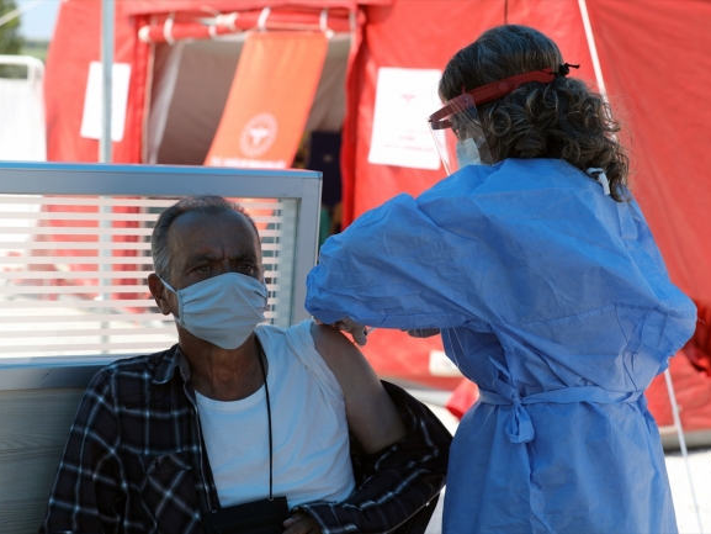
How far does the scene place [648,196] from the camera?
4.45 meters

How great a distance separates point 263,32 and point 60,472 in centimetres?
489

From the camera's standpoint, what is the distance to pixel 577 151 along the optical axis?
163 centimetres

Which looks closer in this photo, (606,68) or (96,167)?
(96,167)

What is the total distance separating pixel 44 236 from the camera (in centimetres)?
222

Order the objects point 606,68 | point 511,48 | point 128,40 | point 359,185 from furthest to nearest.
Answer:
point 128,40, point 359,185, point 606,68, point 511,48

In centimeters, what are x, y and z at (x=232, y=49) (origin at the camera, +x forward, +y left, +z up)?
(787, 105, 184)

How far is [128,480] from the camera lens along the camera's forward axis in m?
1.83

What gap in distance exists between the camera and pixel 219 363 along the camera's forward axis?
1952mm

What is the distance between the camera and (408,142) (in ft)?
17.5

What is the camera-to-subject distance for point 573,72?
3.89m

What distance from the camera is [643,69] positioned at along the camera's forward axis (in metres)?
4.44

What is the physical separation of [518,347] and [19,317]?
3.71ft

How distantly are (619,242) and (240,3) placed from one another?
16.5ft

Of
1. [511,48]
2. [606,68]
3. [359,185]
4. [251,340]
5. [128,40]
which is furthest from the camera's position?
[128,40]

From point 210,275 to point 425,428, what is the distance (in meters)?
0.57

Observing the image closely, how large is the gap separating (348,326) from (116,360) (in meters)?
0.51

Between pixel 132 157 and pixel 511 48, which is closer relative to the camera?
pixel 511 48

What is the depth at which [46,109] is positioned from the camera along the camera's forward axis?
8.78 metres

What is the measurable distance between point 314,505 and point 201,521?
23 cm

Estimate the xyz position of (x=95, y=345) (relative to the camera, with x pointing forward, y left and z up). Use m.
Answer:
(2.13, 0.60, -0.18)

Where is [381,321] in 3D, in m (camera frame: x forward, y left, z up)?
(1.60, -0.04, -0.09)

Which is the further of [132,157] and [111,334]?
[132,157]
